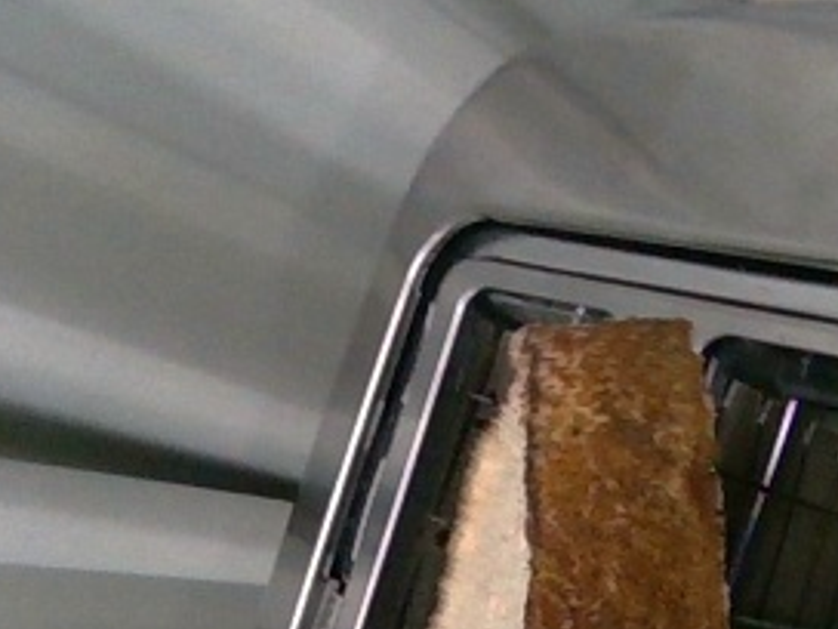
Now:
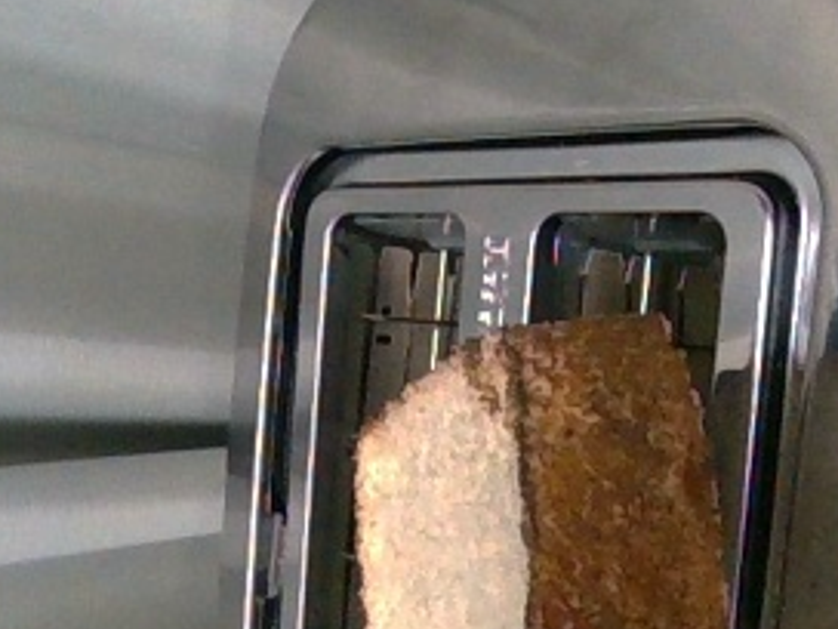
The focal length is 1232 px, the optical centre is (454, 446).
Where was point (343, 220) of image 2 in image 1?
[479, 294]
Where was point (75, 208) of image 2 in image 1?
[170, 221]
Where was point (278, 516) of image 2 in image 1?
[334, 583]
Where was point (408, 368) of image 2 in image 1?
hidden
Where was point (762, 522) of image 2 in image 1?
out of view
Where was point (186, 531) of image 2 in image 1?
[199, 573]
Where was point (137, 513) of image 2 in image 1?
[156, 543]
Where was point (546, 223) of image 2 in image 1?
[710, 344]
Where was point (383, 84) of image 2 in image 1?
[558, 165]
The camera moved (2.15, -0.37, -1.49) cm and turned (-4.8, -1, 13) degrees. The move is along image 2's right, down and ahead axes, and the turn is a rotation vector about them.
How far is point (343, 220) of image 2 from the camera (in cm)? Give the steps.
Match in image 1: (479, 294)
Lens distortion: small
With the camera's turn undone = (479, 294) rotated by (4.8, 1, -13) degrees = (454, 184)
Shift in x = 454 − 343 = 111 px
Pixels from centre = 454 − 454 = 0 px
Depth = (focal length × move right − pixels from centre × move ahead) / shift = (1232 × 2.15 − 0 × (-1.49)) / 111 = (2648.8 − 0) / 111 = 2648.8 / 111 = 23.9 cm
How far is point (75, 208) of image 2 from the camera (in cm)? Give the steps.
Match in image 1: (170, 221)
Lens distortion: small
With the camera's turn undone = (170, 221) rotated by (4.8, 1, -13) degrees = (132, 183)
Shift in x = 132 − 75 = 57 px
Pixels from centre = 132 − 454 = -322 px
Depth = (focal length × move right − pixels from centre × move ahead) / shift = (1232 × 2.15 − (-322) × (-1.49)) / 57 = (2648.8 − 479.78) / 57 = 2169.02 / 57 = 38.1 cm
